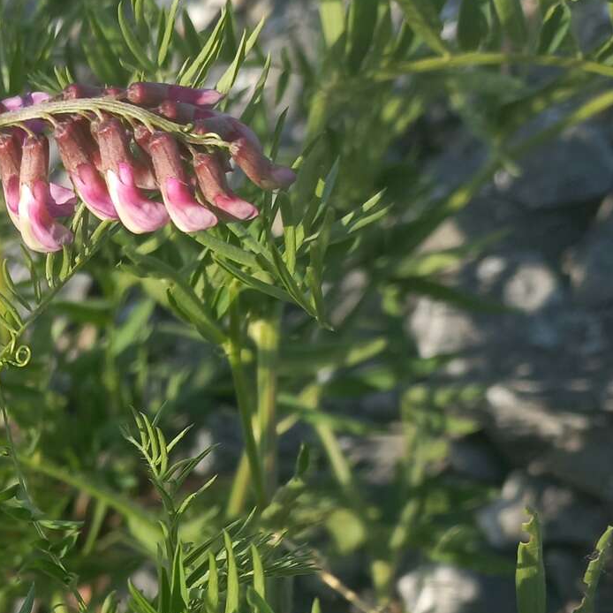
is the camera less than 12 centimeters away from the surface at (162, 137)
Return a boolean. False
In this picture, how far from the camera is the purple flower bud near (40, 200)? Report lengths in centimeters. 26.8
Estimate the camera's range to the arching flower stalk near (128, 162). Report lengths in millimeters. 259
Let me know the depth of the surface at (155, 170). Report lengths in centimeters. 25.6
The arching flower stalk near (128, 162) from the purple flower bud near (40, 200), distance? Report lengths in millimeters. 14
